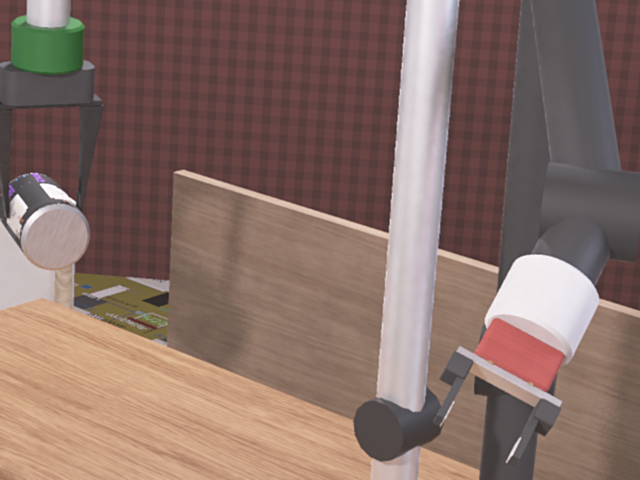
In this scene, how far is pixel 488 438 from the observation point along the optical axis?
1.771 metres

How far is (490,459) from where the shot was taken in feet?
5.819

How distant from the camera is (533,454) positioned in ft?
5.827

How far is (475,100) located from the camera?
181.97 inches

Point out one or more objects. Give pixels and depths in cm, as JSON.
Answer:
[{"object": "can", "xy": [45, 222], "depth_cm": 185.4}]

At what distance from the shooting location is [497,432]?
5.775 ft

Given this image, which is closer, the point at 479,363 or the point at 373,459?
the point at 479,363

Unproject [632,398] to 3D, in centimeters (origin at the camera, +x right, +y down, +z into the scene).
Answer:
(37.6, 19.1, 214.6)

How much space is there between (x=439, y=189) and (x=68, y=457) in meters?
0.615

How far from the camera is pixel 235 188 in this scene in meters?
2.523

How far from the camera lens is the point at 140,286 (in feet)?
15.664

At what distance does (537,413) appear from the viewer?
51.75 inches

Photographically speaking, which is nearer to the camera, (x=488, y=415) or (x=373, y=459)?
(x=373, y=459)

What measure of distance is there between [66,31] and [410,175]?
1.490 ft

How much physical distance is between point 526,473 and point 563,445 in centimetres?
46.3

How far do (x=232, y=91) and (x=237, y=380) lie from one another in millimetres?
2535

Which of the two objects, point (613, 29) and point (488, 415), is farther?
point (613, 29)

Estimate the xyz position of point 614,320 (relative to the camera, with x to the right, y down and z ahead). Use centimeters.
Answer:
(35.3, 9.7, 214.1)
